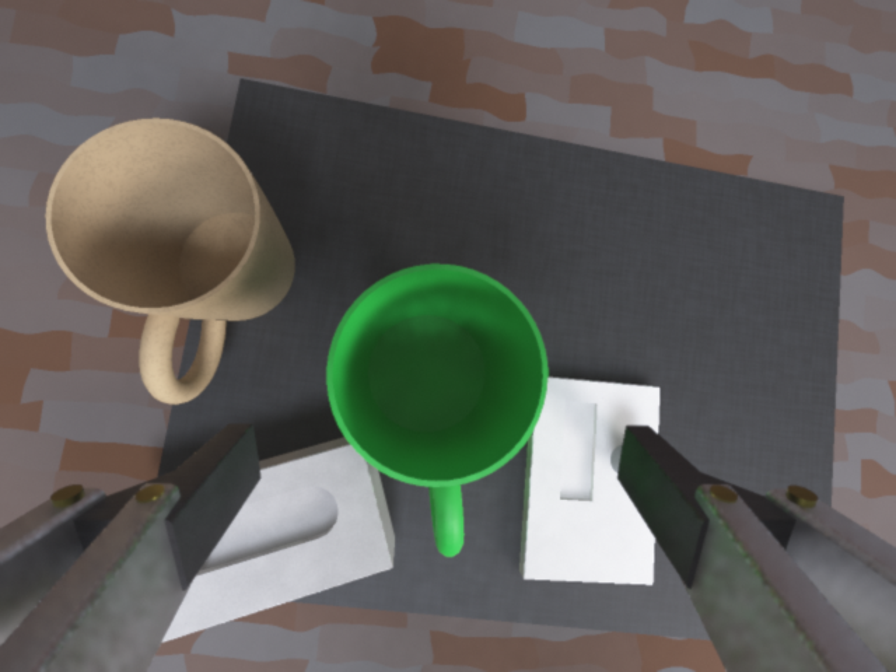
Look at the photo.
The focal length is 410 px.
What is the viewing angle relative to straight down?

8 deg

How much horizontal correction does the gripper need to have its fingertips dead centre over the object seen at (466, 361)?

0.02 meters

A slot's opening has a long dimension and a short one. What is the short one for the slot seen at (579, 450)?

0.02 meters

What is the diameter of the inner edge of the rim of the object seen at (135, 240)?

0.07 meters

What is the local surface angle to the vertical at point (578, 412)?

90 deg

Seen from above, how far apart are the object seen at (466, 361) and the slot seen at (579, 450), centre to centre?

0.09 meters

